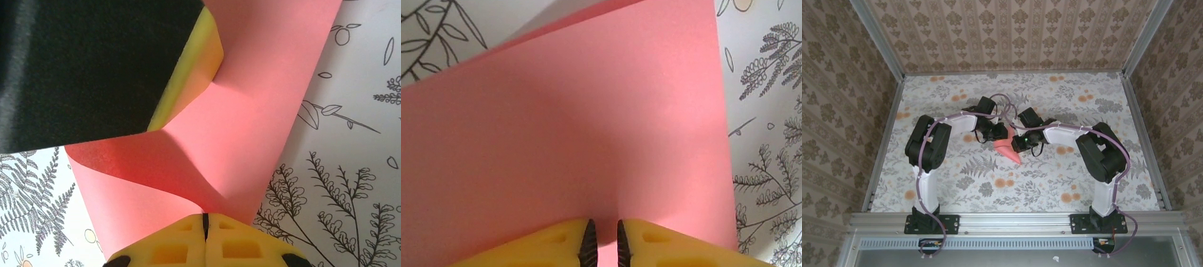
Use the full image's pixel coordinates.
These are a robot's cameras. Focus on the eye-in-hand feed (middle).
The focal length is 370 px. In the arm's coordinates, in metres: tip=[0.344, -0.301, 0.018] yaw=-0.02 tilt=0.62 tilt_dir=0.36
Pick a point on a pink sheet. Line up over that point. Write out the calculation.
Pink sheet: pixel (529, 137)
Going straight down, the gripper lands at: (604, 233)
Error right in the picture ≈ -0.019 m
Error up in the picture ≈ 0.030 m
Picture right, in the arm's axes = (cos(yaw), sin(yaw)) = (cos(-0.02), sin(-0.02)) = (1.000, -0.020)
Picture up, in the arm's axes = (-sin(yaw), cos(yaw)) = (0.020, 1.000)
Move = error right × picture right + error up × picture up = -0.019 × (1.000, -0.020) + 0.030 × (0.020, 1.000) = (-0.018, 0.030) m
Target = tip + move = (0.344, -0.301) + (-0.018, 0.030) = (0.326, -0.271) m
Distance to move = √((-0.018)² + 0.030²) = 0.035 m
Lined up already (within 0.02 m)? 0.035 ≥ 0.02, so no
